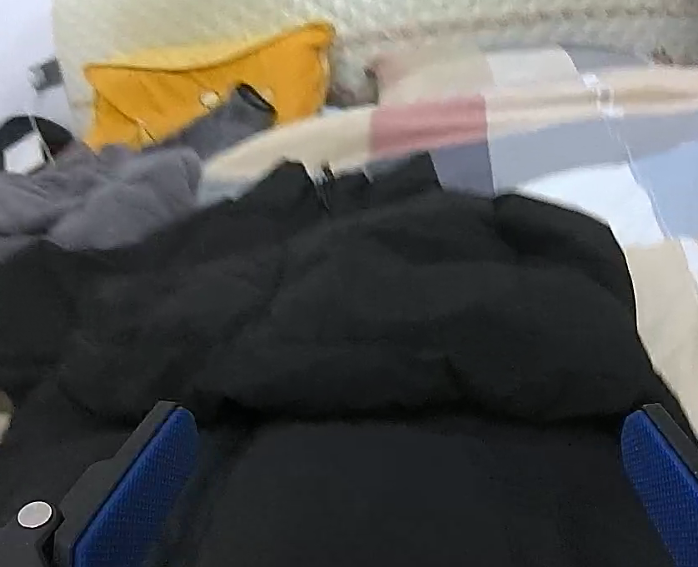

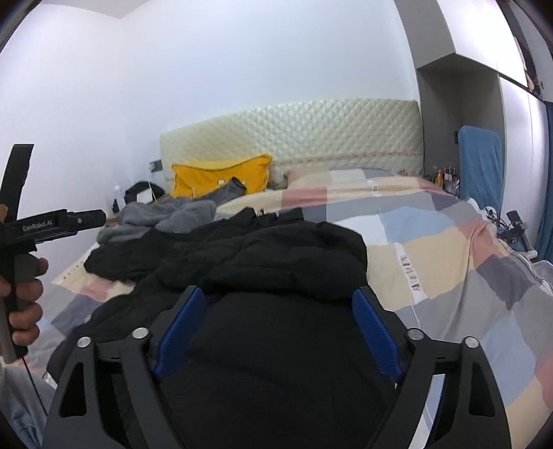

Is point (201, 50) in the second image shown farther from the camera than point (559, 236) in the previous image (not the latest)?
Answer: yes
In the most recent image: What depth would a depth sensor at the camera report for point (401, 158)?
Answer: around 43.7 in
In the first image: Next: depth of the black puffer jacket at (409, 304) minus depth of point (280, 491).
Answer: around 2.4 in
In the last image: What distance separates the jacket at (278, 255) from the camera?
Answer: around 14.9 in
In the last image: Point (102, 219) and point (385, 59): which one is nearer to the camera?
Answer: point (102, 219)
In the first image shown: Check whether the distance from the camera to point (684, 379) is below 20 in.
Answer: yes
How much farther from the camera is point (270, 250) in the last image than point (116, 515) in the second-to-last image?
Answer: 12.6 in
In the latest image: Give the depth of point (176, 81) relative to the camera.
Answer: around 47.3 in
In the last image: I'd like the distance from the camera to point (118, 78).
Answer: around 46.7 in
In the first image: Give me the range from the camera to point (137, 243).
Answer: around 21.2 in
